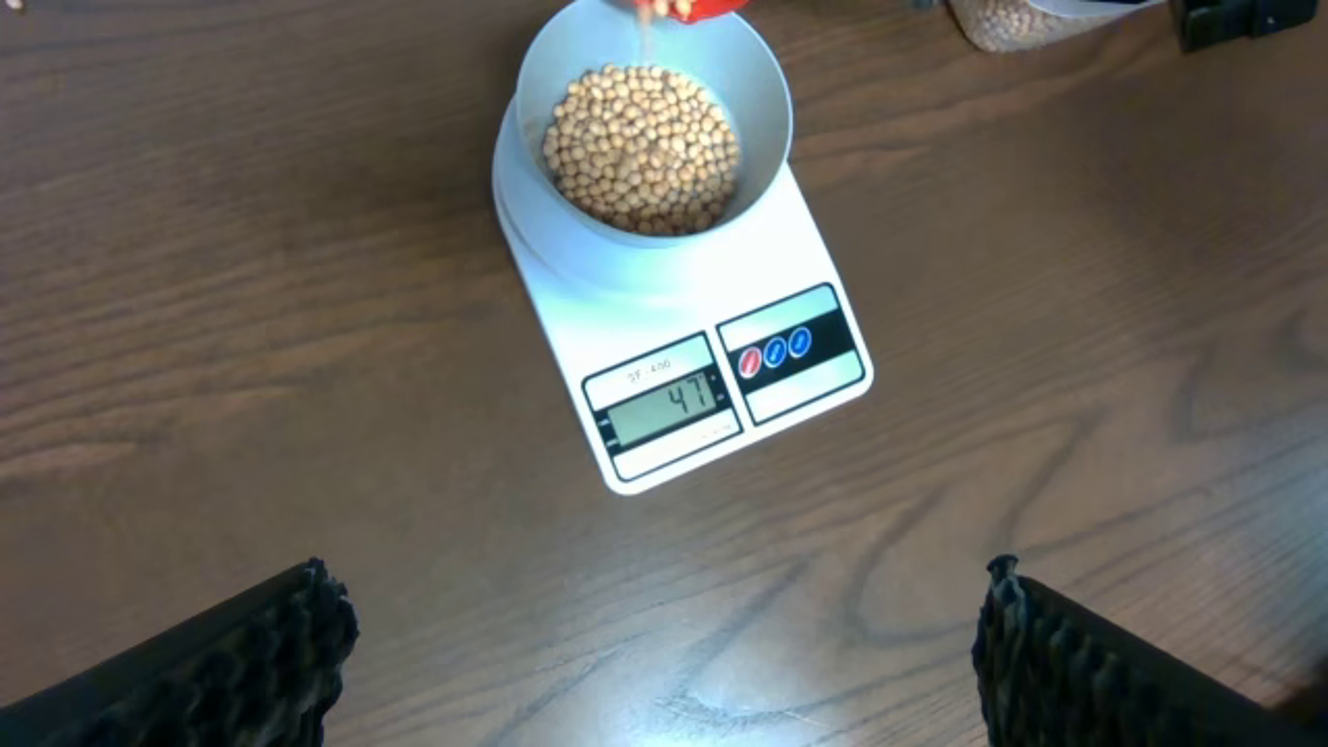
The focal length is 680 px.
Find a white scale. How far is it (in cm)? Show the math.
Pixel: (702, 333)
Edges: (539, 314), (806, 207)
Size in the image = sqrt((806 - 539)^2 + (314 - 207)^2) = 288 px
Actual size: about 15.1 cm
Depth = focal length * actual size / size in the image = 680 * 15.1 / 288 = 35.7 cm
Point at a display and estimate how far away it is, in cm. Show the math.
Pixel: (679, 401)
Edges: (615, 428), (711, 388)
Size in the image = sqrt((711 - 615)^2 + (428 - 388)^2) = 104 px
Actual size: about 5.2 cm
Depth = focal length * actual size / size in the image = 680 * 5.2 / 104 = 34.0 cm
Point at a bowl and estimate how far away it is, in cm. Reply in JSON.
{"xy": [716, 50], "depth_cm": 31.6}
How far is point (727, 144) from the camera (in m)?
0.33
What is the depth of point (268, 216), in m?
0.34
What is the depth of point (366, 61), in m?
0.36
